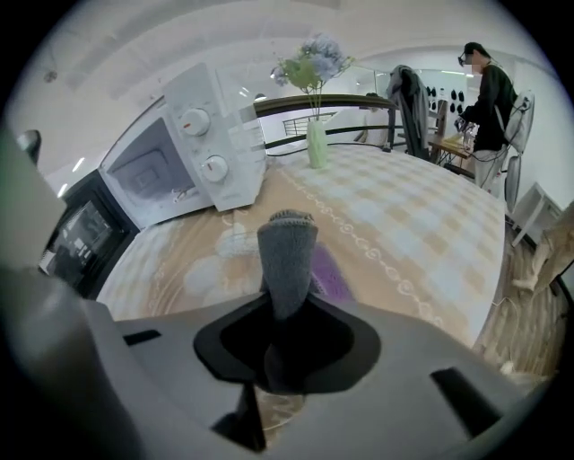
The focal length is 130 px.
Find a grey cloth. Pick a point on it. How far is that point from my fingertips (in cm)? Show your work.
Where the fingertips would meet: at (280, 288), depth ≈ 10.7 cm
Grey cloth: at (288, 238), depth ≈ 8.2 cm
Forward = object depth − fingertip depth = 8.2 − 10.7 = -2.5 cm
Right of the fingertips ≈ 0.7 cm
Down from the fingertips ≈ -4.5 cm
Straight-line distance = √(forward² + right² + down²) = √((-2.5)² + 0.7² + (-4.5)²) = 5.2 cm
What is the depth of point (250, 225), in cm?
21.8
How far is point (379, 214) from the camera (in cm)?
18.0
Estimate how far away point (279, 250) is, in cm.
8.3
